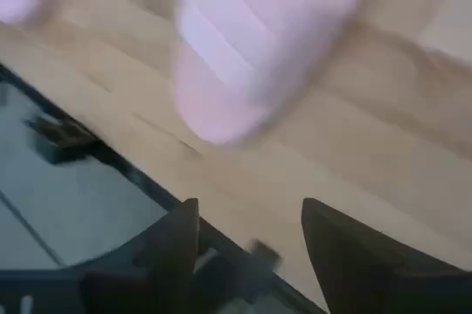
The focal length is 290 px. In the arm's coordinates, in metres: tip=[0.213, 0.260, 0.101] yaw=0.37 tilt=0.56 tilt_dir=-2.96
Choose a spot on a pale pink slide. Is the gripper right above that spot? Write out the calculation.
Pale pink slide: pixel (256, 40)
Where the gripper would land: (330, 149)
Error right in the image ≈ -0.034 m
Error up in the image ≈ 0.070 m
Image right, in the arm's axes = (cos(yaw), sin(yaw)) = (cos(0.37), sin(0.37)) = (0.932, 0.362)
Image up, in the arm's axes = (-sin(yaw), cos(yaw)) = (-0.362, 0.932)
Move = error right × image right + error up × image up = -0.034 × (0.932, 0.362) + 0.070 × (-0.362, 0.932) = (-0.057, 0.053) m
Target = tip + move = (0.213, 0.260) + (-0.057, 0.053) = (0.156, 0.313) m
Length of the move = √((-0.057)² + 0.053²) = 0.078 m
Lined up (within 0.02 m)? 0.078 ≥ 0.02, so no
